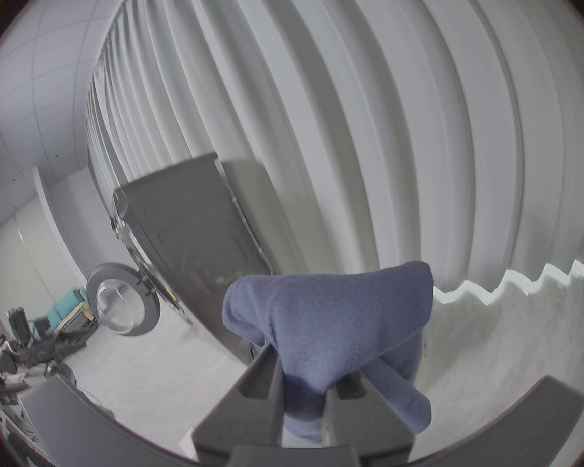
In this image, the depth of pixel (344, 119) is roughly 543mm.
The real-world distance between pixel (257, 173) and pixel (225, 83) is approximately 450mm.
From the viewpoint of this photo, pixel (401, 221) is 579mm away.
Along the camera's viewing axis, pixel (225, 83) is 627mm out.
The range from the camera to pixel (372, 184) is 603mm.
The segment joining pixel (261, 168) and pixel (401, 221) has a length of 628mm.
